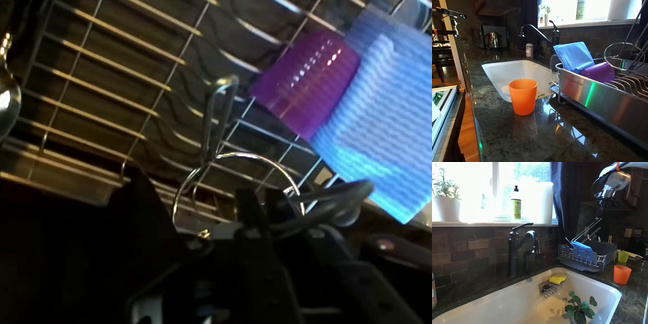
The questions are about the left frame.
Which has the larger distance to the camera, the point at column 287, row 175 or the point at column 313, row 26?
Checking the point at column 287, row 175 against the point at column 313, row 26, the farther from the camera turns out to be the point at column 287, row 175.

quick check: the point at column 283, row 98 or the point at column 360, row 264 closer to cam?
Comparing the point at column 283, row 98 with the point at column 360, row 264, the nearer to the camera is the point at column 360, row 264.

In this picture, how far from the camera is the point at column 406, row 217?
Measured from the camera, the point at column 406, row 217 is 37.5cm away.

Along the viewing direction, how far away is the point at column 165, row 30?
The z-distance from the camera to the point at column 165, row 30 is 37.6cm.

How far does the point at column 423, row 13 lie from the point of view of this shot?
In this image, the depth of the point at column 423, row 13 is roughly 40.1cm.

